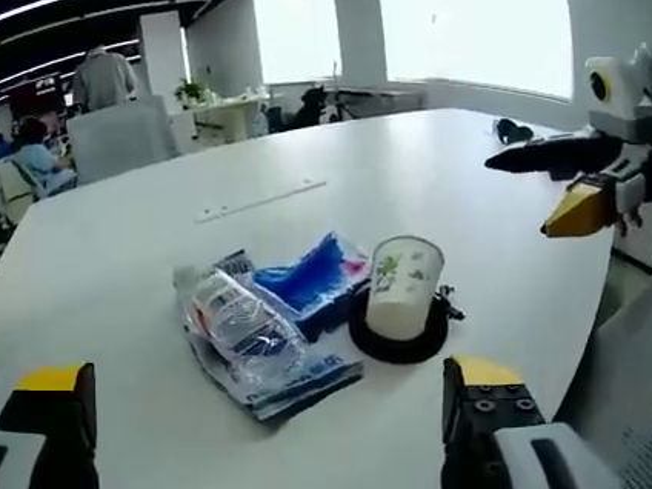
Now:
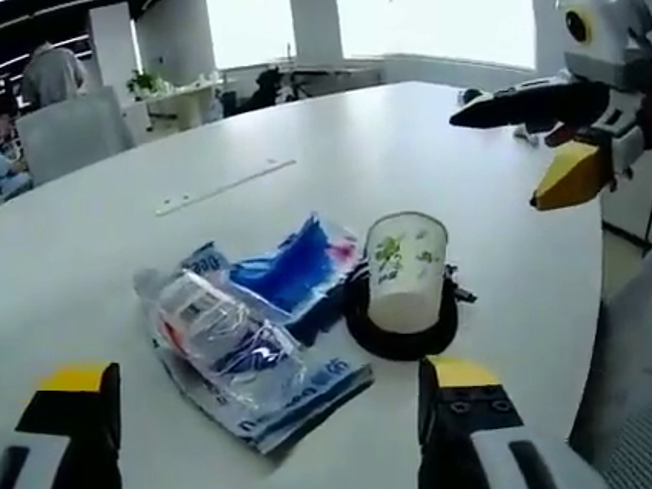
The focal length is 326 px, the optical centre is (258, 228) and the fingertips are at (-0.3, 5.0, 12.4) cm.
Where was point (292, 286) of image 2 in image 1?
[305, 291]
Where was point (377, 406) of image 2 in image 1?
[365, 396]
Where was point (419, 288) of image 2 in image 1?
[408, 300]
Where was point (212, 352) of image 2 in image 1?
[232, 335]
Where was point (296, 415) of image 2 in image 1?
[290, 394]
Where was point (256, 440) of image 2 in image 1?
[255, 408]
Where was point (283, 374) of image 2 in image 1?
[286, 360]
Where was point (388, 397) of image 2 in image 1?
[375, 390]
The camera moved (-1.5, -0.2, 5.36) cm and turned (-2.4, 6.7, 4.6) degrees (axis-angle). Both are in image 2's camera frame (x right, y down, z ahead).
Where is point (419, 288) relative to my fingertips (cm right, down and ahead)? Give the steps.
Same point in image 1: (408, 300)
Lens distortion: noticeable, but triangulation still works here
With the camera's turn undone = (408, 300) rotated by (2.4, -6.7, -4.6) degrees = (367, 273)
Shift in x = 367 - 419 = -52 px
Pixels from centre = 367 - 258 = 109 px
Depth = (focal length * move right - pixels from centre * move ahead) / shift = (326 * (-1.5) - 109 * 5.36) / (-52) = (-489 - 584.24) / (-52) = -1073.24 / (-52) = 20.6 cm
Right of the camera ~ 11.2 cm
Down from the camera ~ 4.2 cm
Offset = (right, down, depth) - fingertips = (11.2, 4.2, 20.6) - (-0.3, 5.0, 12.4) = (11.5, -0.8, 8.2) cm
Between the fingers? no
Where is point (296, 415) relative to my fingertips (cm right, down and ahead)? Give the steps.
Same point in image 1: (290, 394)
Lens distortion: too large to triangulate
Depth ~ 17.9 cm
Right of the camera ~ 2.3 cm
Down from the camera ~ 11.8 cm
Offset = (right, down, depth) - fingertips = (2.3, 11.8, 17.9) - (-0.3, 5.0, 12.4) = (2.6, 6.8, 5.5) cm
Between the fingers? no
